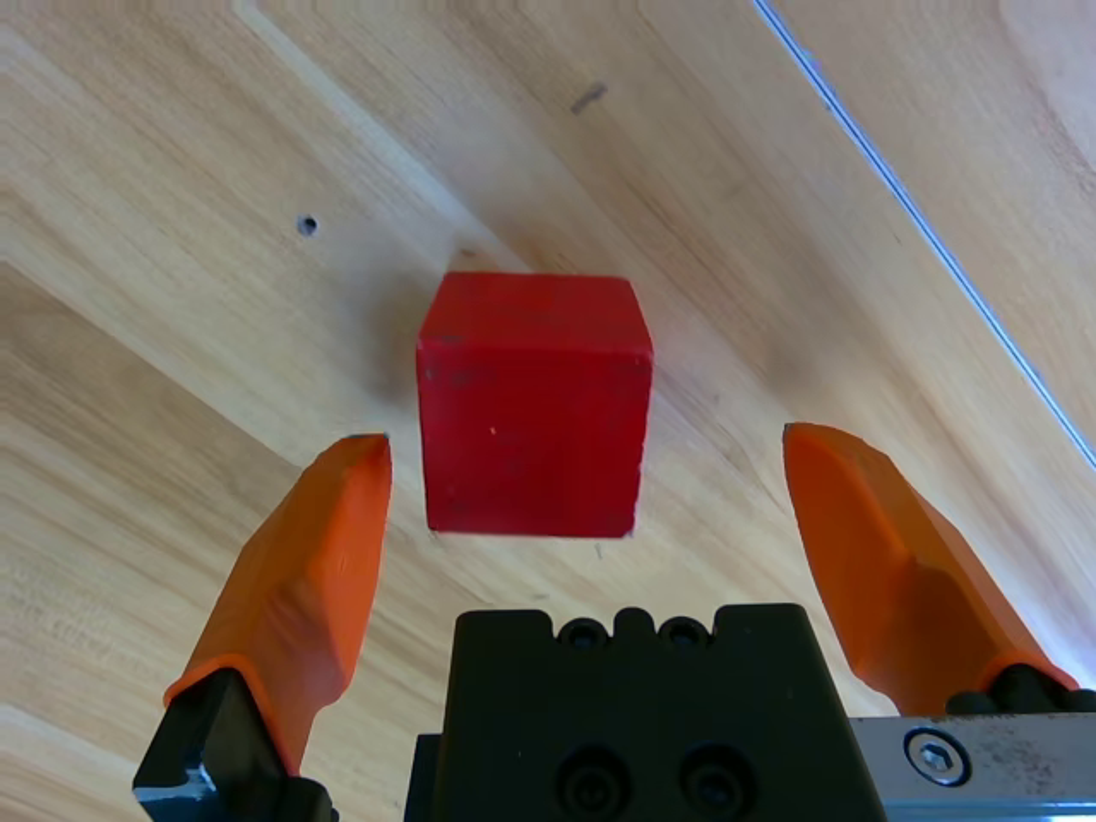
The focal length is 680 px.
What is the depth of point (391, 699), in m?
0.21
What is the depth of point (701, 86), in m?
0.13
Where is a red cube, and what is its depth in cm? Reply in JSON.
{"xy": [535, 405], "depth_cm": 11.6}
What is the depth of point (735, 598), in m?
0.19
